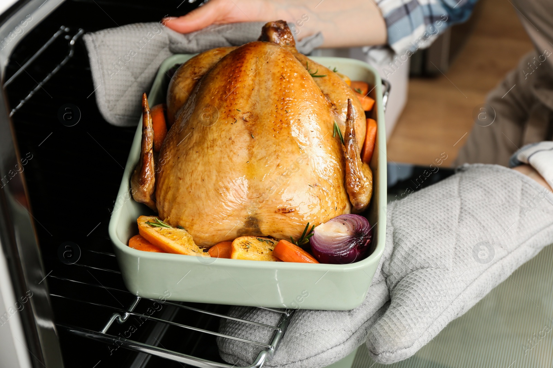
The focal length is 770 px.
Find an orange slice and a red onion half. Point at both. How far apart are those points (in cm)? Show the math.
Orange slice: at (168, 237), depth: about 71.1 cm
Red onion half: at (341, 239), depth: about 71.3 cm
Difference in the image plane: about 16.1 cm
Depth difference = 71.3 - 71.1 = 0.2 cm
Total distance = sqrt(difference in the image plane^2 + depth difference^2) = sqrt(16.1^2 + 0.2^2) = 16.1 cm
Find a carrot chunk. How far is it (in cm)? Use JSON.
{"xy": [292, 253], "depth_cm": 70.3}
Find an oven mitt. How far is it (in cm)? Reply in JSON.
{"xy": [146, 55], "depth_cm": 88.1}
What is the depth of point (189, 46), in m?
0.923
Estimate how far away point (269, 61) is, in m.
0.777
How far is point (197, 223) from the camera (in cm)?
72.9
